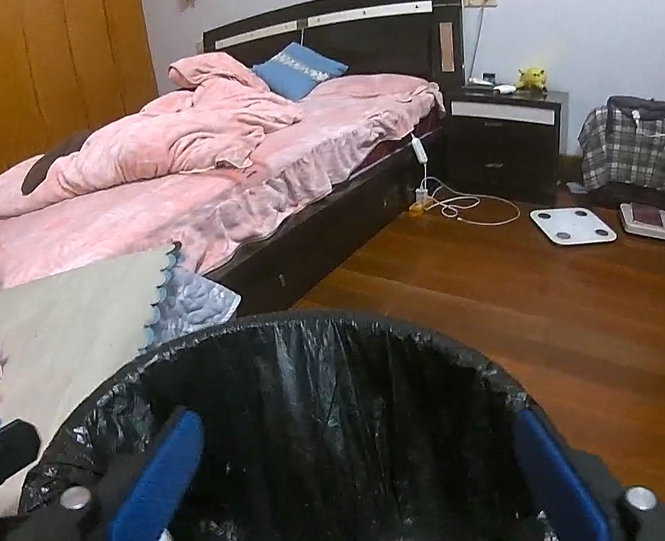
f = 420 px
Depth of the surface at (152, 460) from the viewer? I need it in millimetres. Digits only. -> 91
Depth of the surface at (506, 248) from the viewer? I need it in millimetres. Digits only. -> 1382
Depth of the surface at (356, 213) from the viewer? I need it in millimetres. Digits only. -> 1455
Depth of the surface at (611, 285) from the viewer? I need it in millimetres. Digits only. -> 1116
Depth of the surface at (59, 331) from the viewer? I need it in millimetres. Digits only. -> 426
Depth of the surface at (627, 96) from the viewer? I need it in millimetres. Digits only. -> 1437
